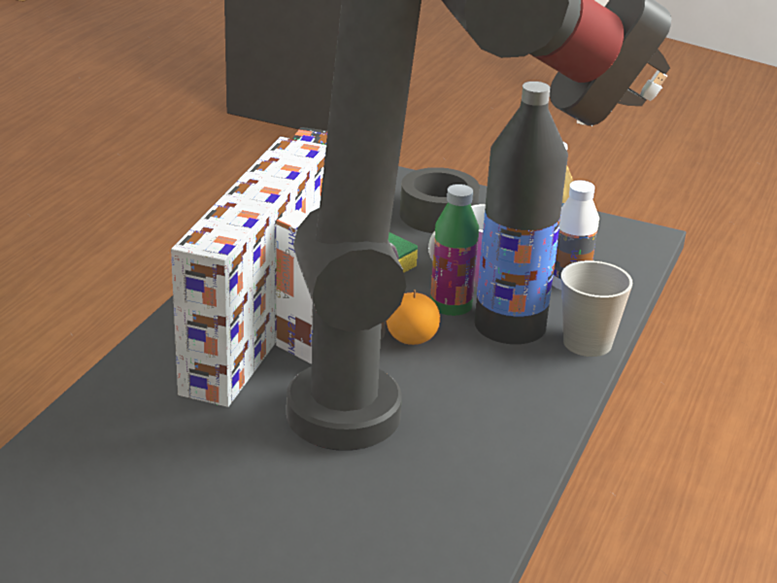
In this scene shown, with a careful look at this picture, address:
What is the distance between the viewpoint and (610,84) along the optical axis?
125.9 centimetres

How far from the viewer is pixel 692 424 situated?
2.491 metres

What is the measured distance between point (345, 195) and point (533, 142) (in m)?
0.288

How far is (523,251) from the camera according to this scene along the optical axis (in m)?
1.510

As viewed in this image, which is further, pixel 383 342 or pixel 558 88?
pixel 383 342

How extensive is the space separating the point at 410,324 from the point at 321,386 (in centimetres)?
18.5

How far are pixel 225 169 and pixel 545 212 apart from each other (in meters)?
1.938

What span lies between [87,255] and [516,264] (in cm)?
162.9

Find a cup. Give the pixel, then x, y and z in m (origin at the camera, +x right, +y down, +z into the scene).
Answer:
(591, 312), at (0.233, 0.024, 1.520)

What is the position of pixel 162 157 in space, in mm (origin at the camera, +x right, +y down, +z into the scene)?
(-575, -340, 3365)

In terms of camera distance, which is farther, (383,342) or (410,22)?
(383,342)

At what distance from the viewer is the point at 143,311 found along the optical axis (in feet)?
9.000

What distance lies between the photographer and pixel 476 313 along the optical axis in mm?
1599

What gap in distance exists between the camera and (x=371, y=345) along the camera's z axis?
53.59 inches

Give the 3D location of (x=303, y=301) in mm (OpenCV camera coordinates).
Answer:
(-96, 11, 1488)

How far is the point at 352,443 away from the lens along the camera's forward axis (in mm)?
1381

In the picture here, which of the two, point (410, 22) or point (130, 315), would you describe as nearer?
point (410, 22)

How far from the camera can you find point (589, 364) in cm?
154.7
